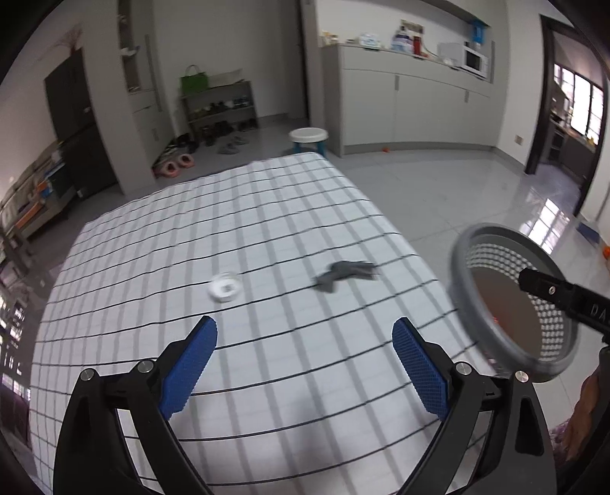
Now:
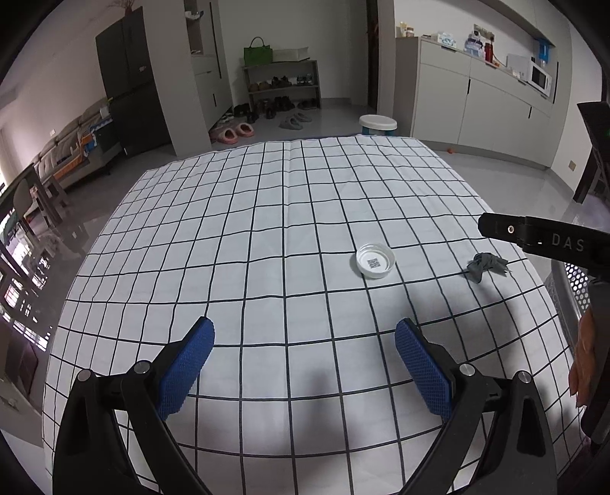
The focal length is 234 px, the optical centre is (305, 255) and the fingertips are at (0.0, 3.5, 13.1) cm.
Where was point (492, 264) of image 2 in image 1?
[351, 271]
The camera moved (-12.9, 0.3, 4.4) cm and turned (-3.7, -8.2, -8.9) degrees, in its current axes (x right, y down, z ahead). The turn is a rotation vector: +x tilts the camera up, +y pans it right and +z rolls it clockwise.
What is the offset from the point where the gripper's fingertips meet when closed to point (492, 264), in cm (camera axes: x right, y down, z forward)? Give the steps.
In image 1: (351, 271)
Lens distortion: too large to triangulate
Depth by eye ≈ 20.4 cm
Right of the camera ≈ 21.4 cm
Down from the camera ≈ 1.1 cm
From the fingertips = (right, down, depth) - fingertips = (21.4, 1.1, 20.4) - (0.0, 3.5, 13.1) = (21.4, -2.4, 7.3) cm
If I closed now, would that point be between the fingertips? no
